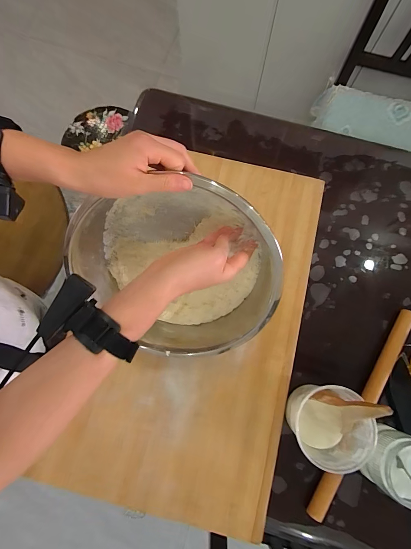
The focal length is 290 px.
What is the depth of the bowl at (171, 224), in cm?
47.6
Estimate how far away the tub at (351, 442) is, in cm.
48.0
